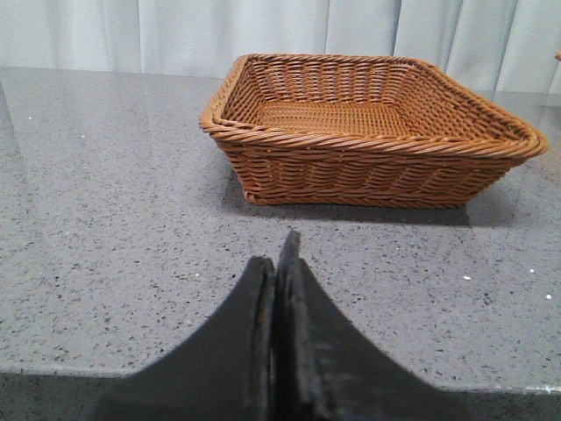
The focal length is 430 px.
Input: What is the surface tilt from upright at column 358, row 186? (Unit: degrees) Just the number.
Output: 29
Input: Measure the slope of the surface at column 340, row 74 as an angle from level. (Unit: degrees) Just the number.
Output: 74
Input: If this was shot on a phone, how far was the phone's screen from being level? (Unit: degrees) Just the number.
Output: 62
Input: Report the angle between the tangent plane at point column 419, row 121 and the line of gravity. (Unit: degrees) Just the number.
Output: 27
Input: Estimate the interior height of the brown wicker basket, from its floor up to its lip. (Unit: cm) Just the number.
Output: 5.5
